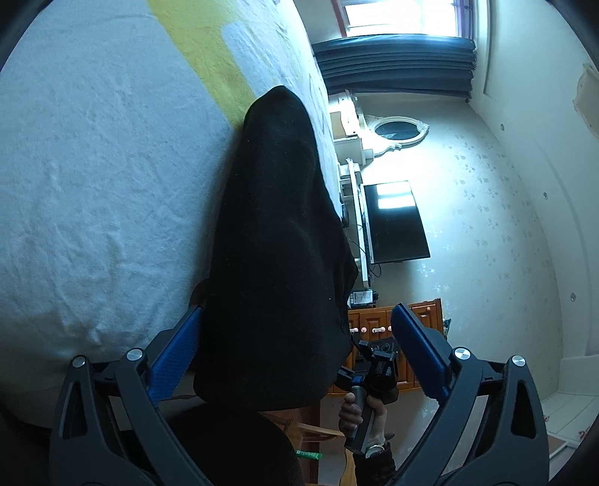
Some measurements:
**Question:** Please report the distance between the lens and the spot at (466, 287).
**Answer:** 1.677 metres

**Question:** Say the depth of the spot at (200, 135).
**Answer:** 0.118 metres

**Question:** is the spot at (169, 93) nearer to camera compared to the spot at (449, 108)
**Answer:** yep

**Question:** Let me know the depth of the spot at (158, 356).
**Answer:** 0.064 metres

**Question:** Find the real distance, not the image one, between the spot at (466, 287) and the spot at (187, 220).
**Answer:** 2.276 metres

